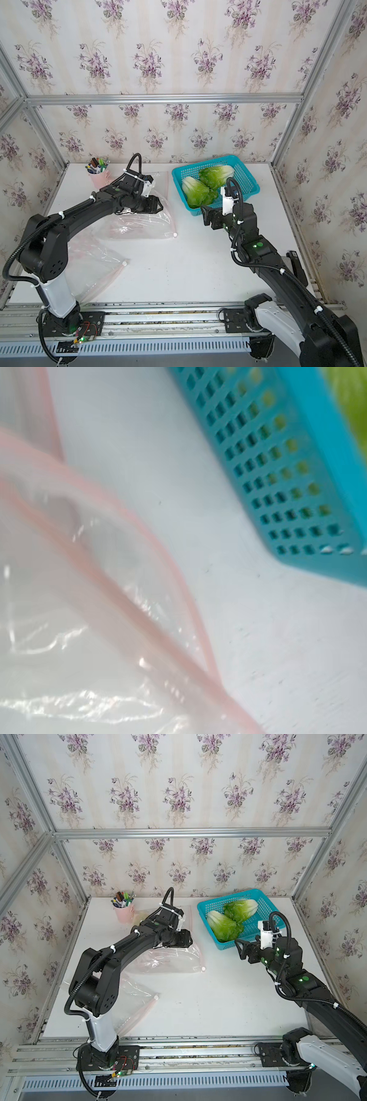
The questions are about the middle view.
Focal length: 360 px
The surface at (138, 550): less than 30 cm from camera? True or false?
True

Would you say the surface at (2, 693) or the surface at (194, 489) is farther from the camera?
surface at (194, 489)

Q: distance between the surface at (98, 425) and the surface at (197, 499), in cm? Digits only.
7.0

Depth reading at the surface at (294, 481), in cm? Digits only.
18.2

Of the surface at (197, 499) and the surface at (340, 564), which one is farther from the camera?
surface at (197, 499)

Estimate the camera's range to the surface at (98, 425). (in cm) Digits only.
20.6

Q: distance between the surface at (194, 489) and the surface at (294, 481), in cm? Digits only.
6.7

